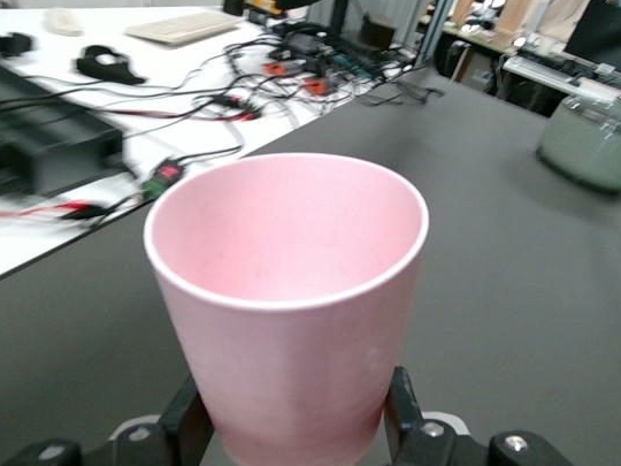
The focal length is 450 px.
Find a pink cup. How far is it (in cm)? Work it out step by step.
Location: (282, 254)
Endpoints: (260, 156), (366, 450)
Size in pixels = √((366 - 260)² + (450 - 156)²) = 313 px
Real size ≈ 9.3 cm
Distance from the camera = focal length × real size / size in pixels = 450 × 9.3 / 313 = 13.4 cm
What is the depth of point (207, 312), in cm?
8.2
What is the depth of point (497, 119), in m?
1.286
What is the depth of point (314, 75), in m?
1.098
